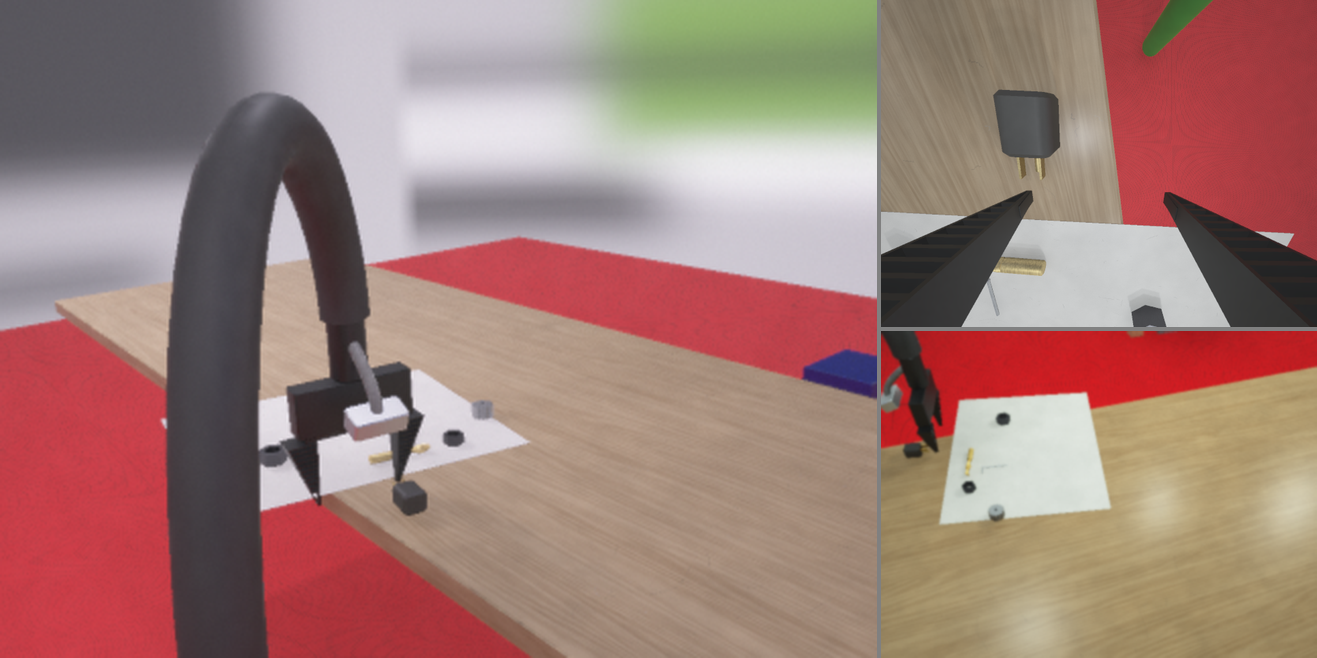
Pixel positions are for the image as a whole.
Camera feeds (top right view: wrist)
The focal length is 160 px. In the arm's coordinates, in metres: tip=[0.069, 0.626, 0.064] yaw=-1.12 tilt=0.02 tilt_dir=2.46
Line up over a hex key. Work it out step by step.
Hex key: at (992, 297)
Where the gripper would land: (1099, 190)
Gap right in the picture: about -0.108 m
Gap up in the picture: about -0.127 m
Picture right, in the arm's axes = (cos(yaw), sin(yaw)) = (cos(-1.12), sin(-1.12)) = (0.436, -0.900)
Picture up, in the arm's axes = (-sin(yaw), cos(yaw)) = (0.900, 0.436)
Move = gap right * picture right + gap up * picture up = -0.108 * (0.436, -0.900) + (-0.127) * (0.900, 0.436) = (-0.161, 0.042) m
New position = tip + move = (0.069, 0.626) + (-0.161, 0.042) = (-0.092, 0.668) m
Distance to move = sqrt((-0.161)^2 + 0.042^2) = 0.166 m
Lined up before moving (within 0.02 m)? 0.166 >= 0.02, so no
